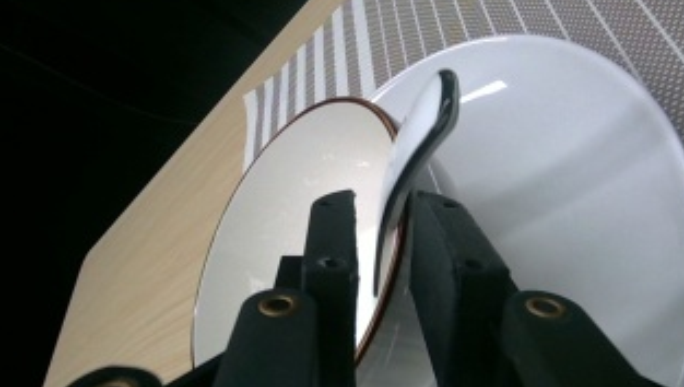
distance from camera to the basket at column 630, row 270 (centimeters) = no basket in view
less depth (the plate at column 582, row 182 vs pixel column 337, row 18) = plate at column 582, row 182
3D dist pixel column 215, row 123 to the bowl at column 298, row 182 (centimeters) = 32.8
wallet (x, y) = no wallet in this image
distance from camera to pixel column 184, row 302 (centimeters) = 37.3
